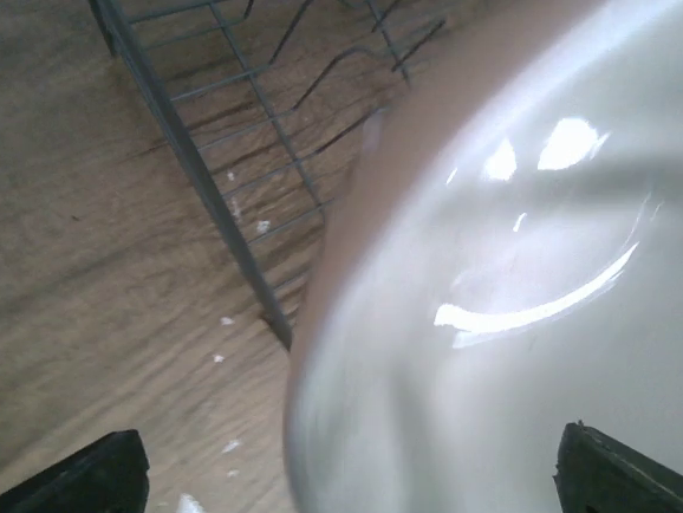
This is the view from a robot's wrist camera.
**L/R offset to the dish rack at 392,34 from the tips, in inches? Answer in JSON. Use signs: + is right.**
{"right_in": 1.3}

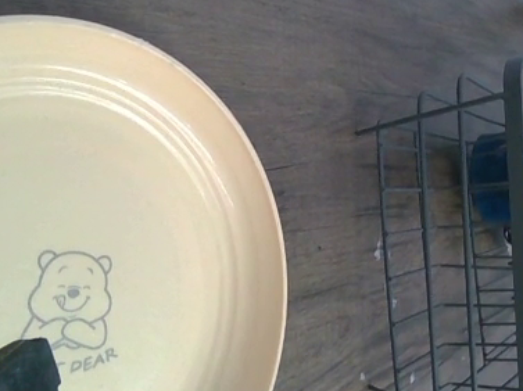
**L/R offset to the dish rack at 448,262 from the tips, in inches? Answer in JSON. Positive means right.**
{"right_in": 5.1}

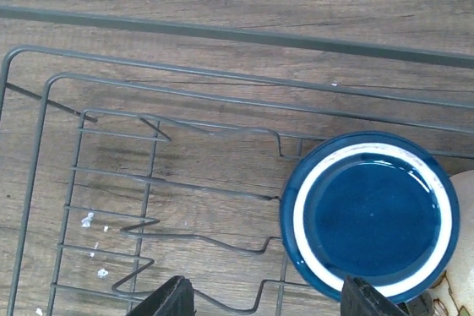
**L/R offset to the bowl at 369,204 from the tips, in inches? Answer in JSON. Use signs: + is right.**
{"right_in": 1.9}

